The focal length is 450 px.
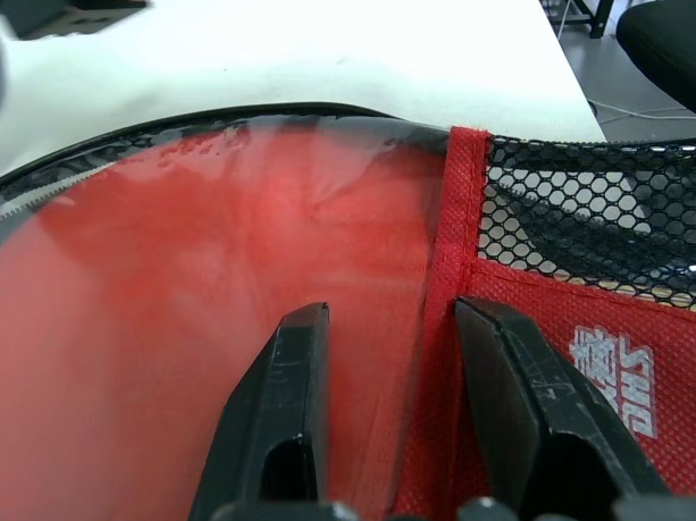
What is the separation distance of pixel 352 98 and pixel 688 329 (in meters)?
0.154

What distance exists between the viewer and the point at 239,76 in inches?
8.70

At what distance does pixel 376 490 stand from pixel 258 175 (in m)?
0.099

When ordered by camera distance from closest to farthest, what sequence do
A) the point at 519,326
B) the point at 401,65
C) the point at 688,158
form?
the point at 519,326, the point at 688,158, the point at 401,65

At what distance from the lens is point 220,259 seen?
0.126 meters

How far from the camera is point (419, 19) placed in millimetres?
261

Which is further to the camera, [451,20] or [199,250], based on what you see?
[451,20]

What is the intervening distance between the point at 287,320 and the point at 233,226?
0.055 meters

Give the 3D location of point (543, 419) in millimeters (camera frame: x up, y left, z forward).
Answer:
(-22, -27, 62)

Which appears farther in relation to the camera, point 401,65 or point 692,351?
point 401,65

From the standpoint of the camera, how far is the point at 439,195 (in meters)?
0.127

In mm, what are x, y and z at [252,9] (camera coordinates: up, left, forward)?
(158, 60, 280)

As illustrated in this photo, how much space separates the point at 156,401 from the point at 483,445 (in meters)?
0.069

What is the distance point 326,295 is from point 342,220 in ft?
0.083

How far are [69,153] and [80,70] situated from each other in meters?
0.101

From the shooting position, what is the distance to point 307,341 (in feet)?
0.253

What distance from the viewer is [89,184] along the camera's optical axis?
0.489ft

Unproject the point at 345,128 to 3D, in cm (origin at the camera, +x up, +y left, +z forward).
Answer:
(4.4, 0.1, 15.1)

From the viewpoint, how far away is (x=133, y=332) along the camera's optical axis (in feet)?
0.361

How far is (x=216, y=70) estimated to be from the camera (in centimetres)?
22.7

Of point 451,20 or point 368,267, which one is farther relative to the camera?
point 451,20

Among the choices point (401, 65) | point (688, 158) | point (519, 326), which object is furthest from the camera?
point (401, 65)

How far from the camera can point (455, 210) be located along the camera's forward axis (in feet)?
0.393
